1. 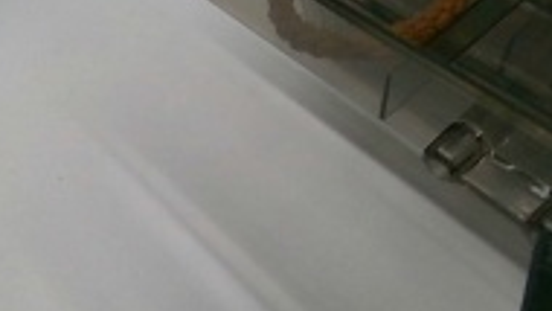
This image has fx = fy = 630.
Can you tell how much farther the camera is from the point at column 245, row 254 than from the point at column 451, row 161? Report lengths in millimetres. 83 mm
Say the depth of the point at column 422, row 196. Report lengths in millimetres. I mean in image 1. 240 mm
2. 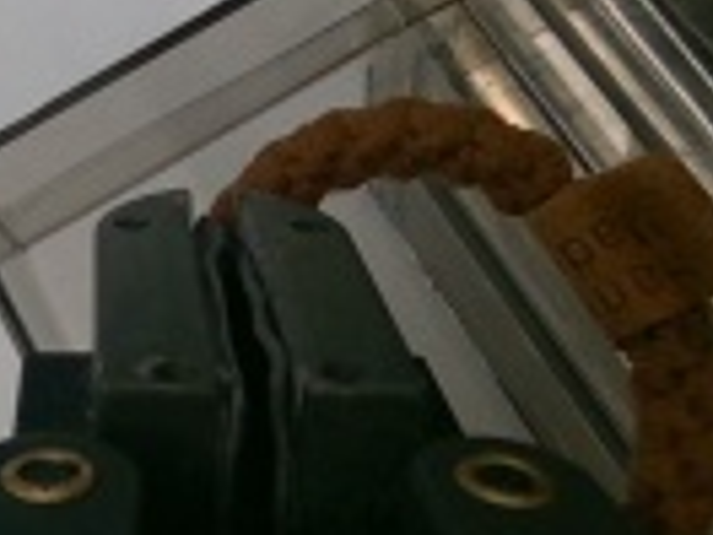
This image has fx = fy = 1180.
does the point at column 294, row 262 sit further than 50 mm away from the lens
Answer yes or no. yes
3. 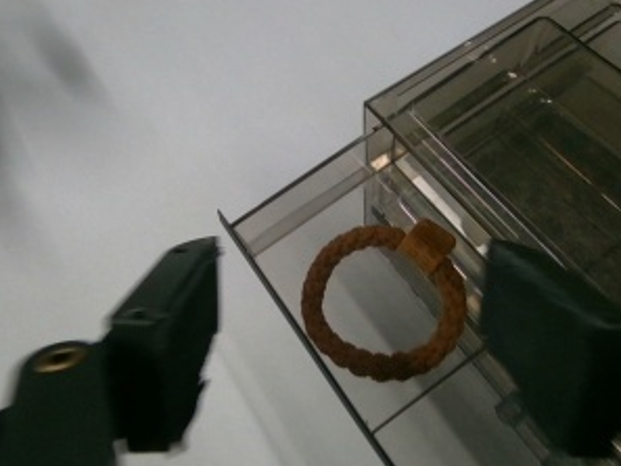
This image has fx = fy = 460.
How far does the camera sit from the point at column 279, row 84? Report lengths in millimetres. 291 mm
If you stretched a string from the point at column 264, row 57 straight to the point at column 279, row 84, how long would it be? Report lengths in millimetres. 27 mm
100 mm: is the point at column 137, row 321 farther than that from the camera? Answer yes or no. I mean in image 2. no
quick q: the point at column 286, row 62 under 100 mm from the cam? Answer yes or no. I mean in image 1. no
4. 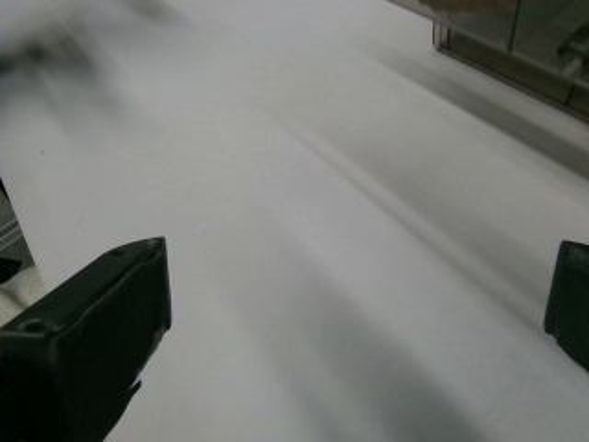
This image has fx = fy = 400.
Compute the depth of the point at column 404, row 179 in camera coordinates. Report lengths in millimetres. 191 mm
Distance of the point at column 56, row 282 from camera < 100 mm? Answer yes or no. no
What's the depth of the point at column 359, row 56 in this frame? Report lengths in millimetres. 245 mm
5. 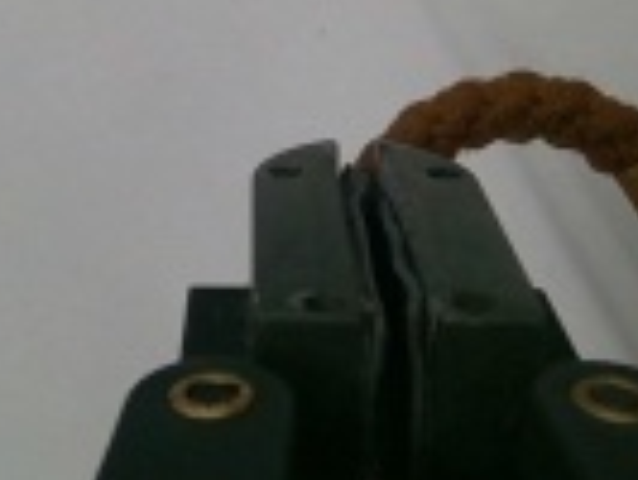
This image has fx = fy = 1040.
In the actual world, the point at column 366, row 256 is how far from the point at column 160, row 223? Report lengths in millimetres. 142 mm
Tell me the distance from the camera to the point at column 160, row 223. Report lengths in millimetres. 225 mm
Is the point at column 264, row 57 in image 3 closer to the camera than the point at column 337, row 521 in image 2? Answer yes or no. no
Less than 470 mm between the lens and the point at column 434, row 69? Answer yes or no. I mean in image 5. yes
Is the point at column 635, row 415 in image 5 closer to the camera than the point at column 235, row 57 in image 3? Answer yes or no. yes
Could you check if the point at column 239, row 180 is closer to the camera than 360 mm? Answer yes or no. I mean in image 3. yes
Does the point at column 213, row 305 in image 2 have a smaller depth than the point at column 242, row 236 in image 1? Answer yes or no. yes
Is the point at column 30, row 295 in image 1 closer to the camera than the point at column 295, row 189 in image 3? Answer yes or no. no
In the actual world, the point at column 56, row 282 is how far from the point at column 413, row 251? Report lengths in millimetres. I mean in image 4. 185 mm
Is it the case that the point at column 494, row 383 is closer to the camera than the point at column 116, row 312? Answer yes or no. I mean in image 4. no
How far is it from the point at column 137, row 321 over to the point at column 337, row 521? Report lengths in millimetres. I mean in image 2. 20 mm
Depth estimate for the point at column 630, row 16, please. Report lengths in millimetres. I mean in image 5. 220 mm
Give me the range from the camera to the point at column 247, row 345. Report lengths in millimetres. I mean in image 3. 225 mm
